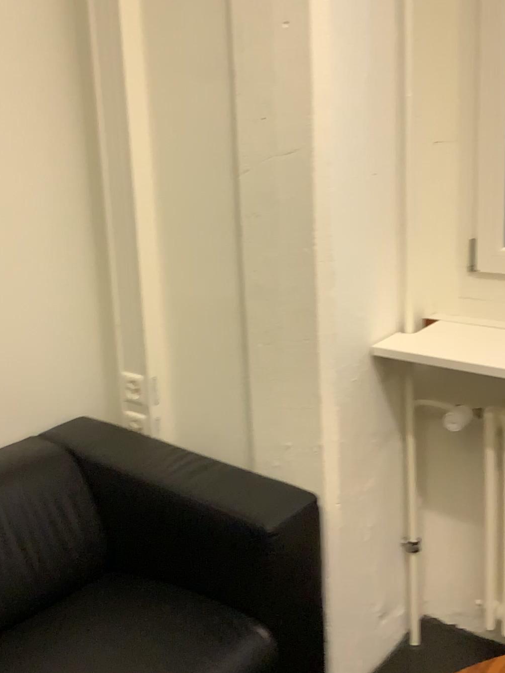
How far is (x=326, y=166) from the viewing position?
178 cm

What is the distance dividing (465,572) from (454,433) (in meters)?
0.42

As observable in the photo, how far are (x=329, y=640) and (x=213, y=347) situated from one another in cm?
78

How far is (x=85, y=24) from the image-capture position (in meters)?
2.09

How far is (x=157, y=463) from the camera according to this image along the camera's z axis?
2.00m

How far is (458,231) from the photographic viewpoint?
86.6 inches

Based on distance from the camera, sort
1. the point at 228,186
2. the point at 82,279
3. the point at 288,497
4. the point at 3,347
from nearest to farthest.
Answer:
the point at 288,497 < the point at 228,186 < the point at 3,347 < the point at 82,279

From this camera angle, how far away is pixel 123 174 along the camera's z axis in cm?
210

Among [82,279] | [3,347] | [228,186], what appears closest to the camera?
[228,186]

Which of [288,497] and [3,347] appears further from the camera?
[3,347]

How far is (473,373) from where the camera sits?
193 centimetres

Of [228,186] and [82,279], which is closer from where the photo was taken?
[228,186]

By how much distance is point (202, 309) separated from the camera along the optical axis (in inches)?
84.5

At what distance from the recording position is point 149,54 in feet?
6.58

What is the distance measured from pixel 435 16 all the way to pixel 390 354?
0.85m

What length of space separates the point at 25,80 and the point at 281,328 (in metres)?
0.94

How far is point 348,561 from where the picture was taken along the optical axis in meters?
2.03

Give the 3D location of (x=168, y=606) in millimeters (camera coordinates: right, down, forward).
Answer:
(-197, 629, 1920)

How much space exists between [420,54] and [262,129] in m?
0.46

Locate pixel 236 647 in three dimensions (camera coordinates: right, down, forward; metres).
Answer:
(-0.04, 0.64, 1.71)

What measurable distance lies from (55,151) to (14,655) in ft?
4.11

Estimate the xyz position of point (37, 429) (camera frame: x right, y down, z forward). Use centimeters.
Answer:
(-60, 26, 224)
